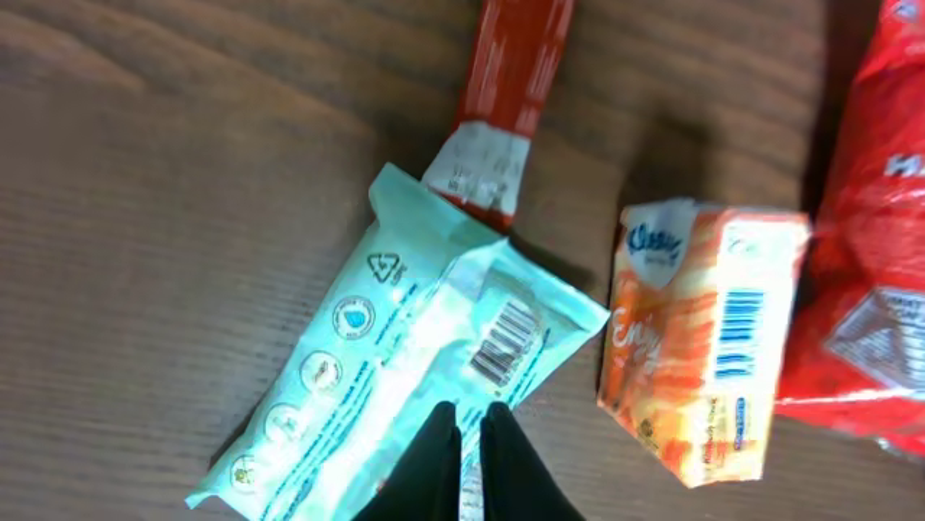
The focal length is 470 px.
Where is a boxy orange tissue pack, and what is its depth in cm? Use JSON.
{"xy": [706, 336], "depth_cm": 12.1}
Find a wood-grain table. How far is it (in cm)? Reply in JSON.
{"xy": [175, 188], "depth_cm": 15.1}
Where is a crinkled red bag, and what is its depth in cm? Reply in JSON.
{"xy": [875, 248], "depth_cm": 13.9}
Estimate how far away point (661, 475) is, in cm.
18.1
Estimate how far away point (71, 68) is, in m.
0.14
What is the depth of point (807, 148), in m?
0.17
